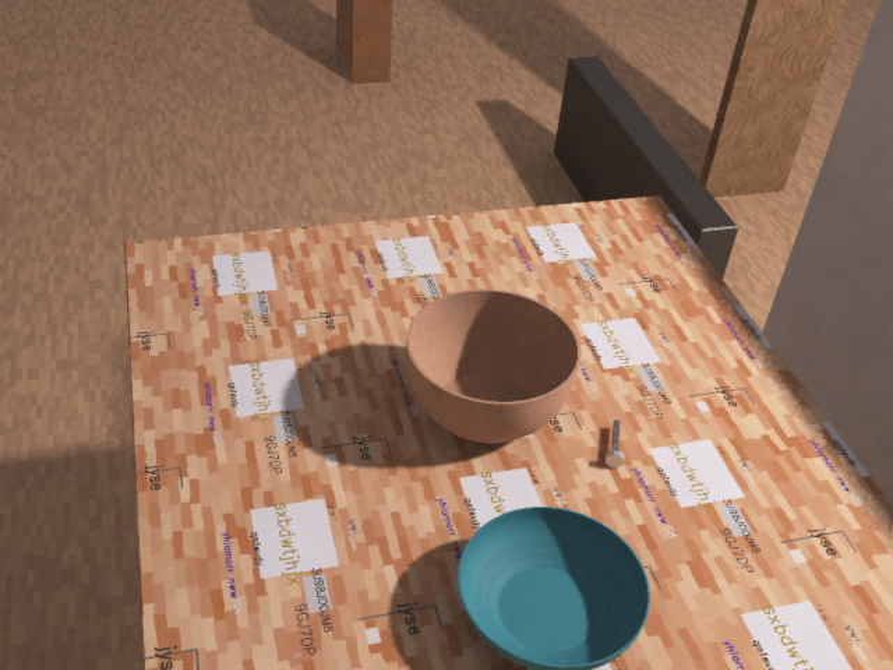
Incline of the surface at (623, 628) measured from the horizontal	39 degrees
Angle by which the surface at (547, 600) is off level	0 degrees
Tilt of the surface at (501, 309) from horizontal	85 degrees
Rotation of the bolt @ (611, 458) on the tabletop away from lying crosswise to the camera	81 degrees
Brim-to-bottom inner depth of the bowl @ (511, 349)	3.5in
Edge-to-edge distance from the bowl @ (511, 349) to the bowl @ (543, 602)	3.5in
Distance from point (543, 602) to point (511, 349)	12.3in
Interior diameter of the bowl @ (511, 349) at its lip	6.7in
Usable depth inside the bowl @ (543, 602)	1.5in
